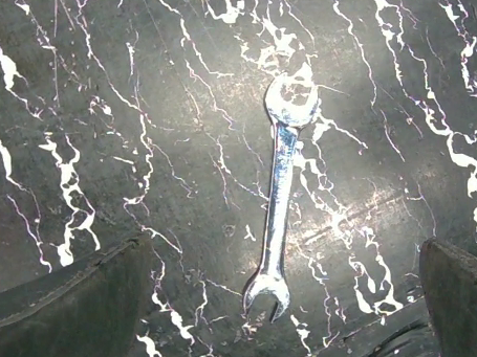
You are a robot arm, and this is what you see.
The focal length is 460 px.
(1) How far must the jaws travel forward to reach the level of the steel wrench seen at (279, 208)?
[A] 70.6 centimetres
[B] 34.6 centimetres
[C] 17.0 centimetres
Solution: [C]
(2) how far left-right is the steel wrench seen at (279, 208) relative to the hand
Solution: Left by 0.8 centimetres
